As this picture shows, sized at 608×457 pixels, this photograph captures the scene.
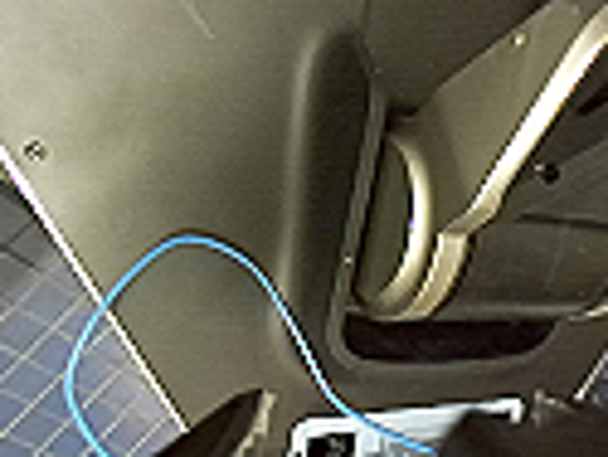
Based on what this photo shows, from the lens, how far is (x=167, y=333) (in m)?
0.274

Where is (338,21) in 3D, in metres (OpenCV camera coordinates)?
(0.021, -0.130, 0.277)

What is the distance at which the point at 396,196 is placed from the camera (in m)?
0.244

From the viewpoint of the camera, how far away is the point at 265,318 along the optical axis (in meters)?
0.292

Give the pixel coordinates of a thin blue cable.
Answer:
[284, 313]

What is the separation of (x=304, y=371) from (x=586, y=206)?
20.4 cm

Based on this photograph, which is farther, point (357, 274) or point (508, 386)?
point (508, 386)

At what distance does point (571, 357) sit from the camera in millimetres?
399

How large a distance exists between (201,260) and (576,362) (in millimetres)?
366

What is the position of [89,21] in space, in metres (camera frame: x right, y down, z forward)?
(-0.113, -0.109, 0.239)

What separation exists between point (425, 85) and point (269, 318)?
211 mm

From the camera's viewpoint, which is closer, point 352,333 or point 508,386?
point 352,333

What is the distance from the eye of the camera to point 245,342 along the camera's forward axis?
0.291 metres

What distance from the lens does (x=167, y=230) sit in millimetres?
266

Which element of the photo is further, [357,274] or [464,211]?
[357,274]

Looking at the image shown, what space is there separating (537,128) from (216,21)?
185 millimetres

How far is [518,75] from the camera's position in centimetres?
18.8

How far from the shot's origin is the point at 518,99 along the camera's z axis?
0.613ft
